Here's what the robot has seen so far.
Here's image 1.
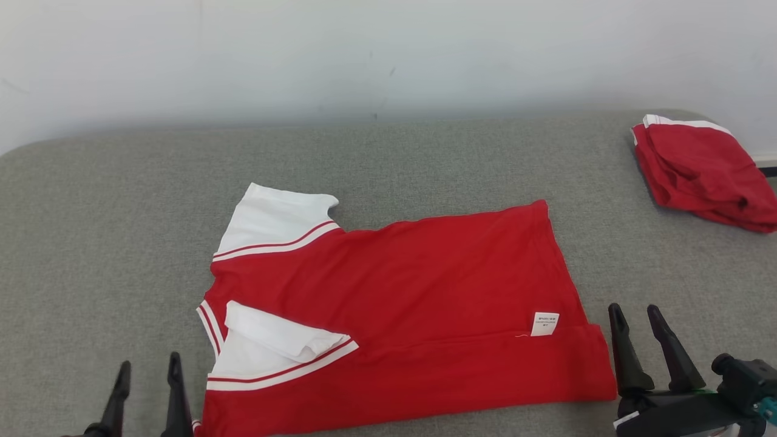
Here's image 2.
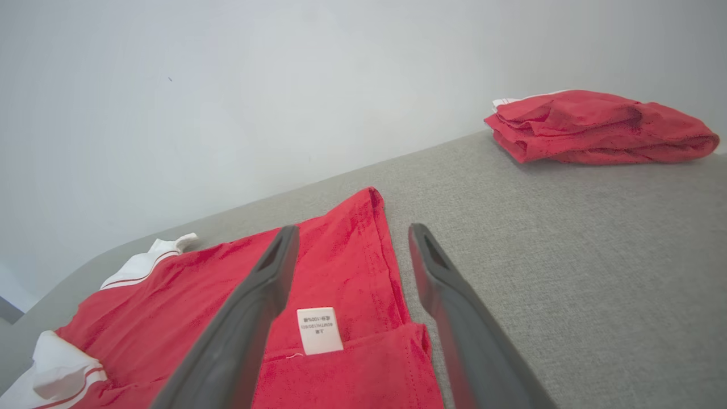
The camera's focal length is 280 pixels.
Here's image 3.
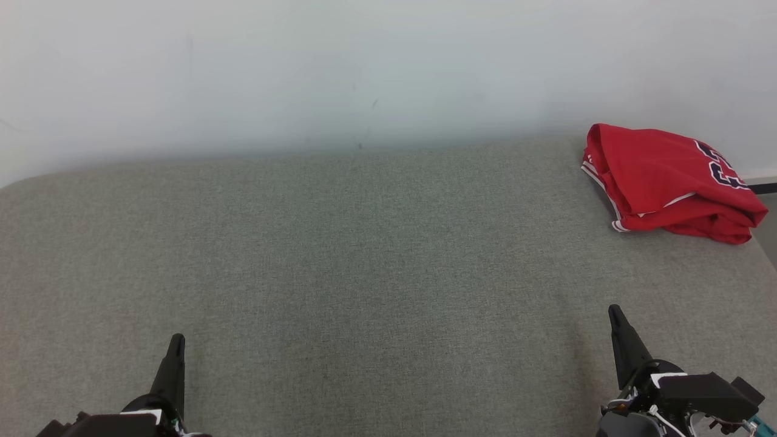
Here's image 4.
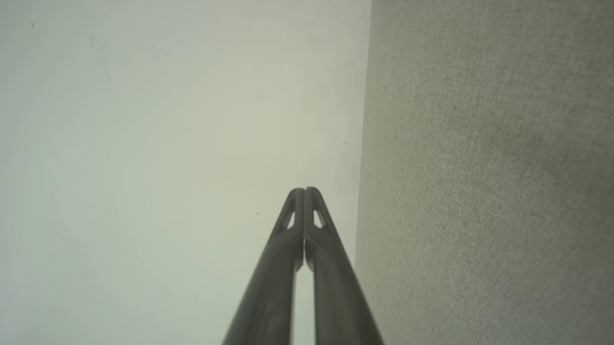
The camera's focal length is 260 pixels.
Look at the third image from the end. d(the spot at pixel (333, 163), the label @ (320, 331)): 48.3cm
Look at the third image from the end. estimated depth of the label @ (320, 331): 18.2cm
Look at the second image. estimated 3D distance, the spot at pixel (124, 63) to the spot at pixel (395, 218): 63.9cm
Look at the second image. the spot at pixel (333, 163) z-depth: 61.6cm
